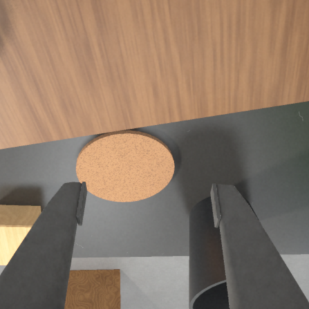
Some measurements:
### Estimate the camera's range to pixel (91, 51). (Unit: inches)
9.9

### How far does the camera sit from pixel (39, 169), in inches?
12.8

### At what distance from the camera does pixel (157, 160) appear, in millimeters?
324

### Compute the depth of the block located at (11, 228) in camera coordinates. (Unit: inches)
13.3

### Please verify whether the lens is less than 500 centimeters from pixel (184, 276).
Yes

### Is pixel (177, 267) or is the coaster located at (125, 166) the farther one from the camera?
pixel (177, 267)

